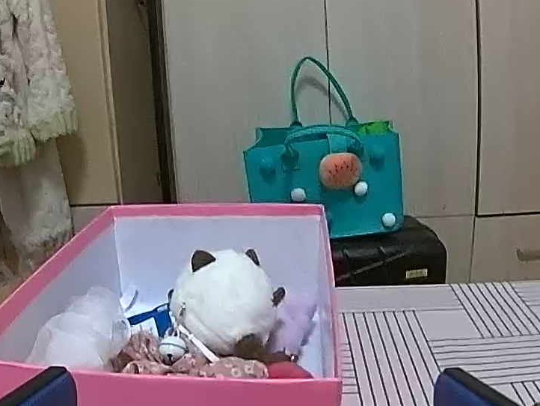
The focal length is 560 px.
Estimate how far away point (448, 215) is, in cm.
126.3
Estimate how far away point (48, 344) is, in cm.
33.0
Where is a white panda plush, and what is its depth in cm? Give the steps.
Position in the image: (224, 297)
Edge pixels: (177, 279), (275, 318)
Size in pixels = √((275 − 177)² + (318 − 279)²) = 105 px
True size ≈ 7.8 cm
Depth = focal length × true size ÷ size in pixels = 560 × 7.8 ÷ 105 = 41.6 cm
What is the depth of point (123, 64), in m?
1.346
